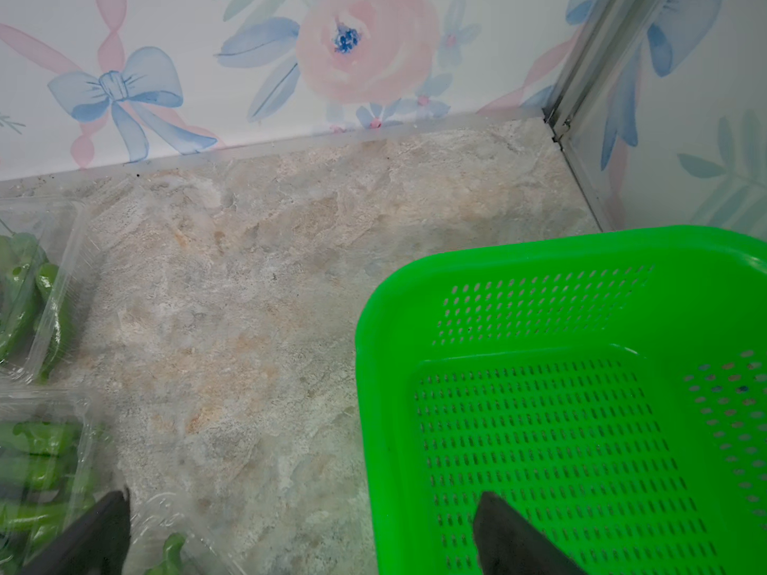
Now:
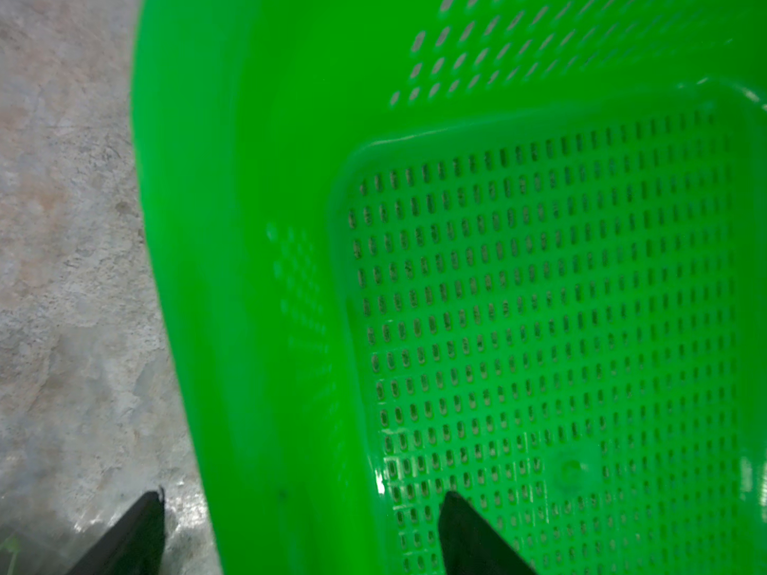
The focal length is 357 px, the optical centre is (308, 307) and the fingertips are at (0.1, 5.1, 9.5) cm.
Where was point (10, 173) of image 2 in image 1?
[257, 360]
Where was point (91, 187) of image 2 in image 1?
[290, 369]
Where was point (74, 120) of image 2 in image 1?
[289, 341]
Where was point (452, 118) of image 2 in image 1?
[464, 351]
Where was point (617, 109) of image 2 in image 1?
[557, 352]
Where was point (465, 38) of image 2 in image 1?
[468, 321]
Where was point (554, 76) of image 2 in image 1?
[521, 337]
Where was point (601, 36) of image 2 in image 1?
[545, 322]
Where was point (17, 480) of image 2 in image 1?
[216, 523]
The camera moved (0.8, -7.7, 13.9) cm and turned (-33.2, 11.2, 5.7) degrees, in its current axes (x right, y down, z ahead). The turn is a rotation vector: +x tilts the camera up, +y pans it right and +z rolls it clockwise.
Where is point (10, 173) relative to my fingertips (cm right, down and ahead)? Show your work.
Same point in image 1: (257, 360)
Lens distortion: small
Corrected for the turn = (257, 360) rotated by (33.2, -11.2, -5.7) degrees = (168, 149)
Shift in x = 168 − 10 = 158 px
Pixels from centre = 168 − 308 = -140 px
Depth = (focal length × move right − pixels from centre × move ahead) ÷ shift = (357 × 0.8 − (-140) × 13.9) ÷ 158 = (285.6 − (-1946)) ÷ 158 = 2231.6 ÷ 158 = 14.1 cm
Right of the camera ≈ -11.8 cm
Down from the camera ≈ -5.0 cm
Offset = (right, down, depth) − fingertips = (-11.8, -5.0, 14.1) − (0.1, 5.1, 9.5) = (-11.9, -10.1, 4.6) cm
Between the fingers? no
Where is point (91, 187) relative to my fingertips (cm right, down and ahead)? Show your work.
Same point in image 1: (290, 369)
Lens distortion: small
Corrected for the turn = (290, 369) rotated by (33.2, -11.2, -5.7) degrees = (208, 157)
Shift in x = 208 − 91 = 117 px
Pixels from centre = 208 − 308 = -100 px
Depth = (focal length × move right − pixels from centre × move ahead) ÷ shift = (357 × 0.8 − (-100) × 13.9) ÷ 117 = (285.6 − (-1390)) ÷ 117 = 1675.6 ÷ 117 = 14.3 cm
Right of the camera ≈ -8.6 cm
Down from the camera ≈ -4.5 cm
Offset = (right, down, depth) − fingertips = (-8.6, -4.5, 14.3) − (0.1, 5.1, 9.5) = (-8.7, -9.6, 4.8) cm
Between the fingers? no
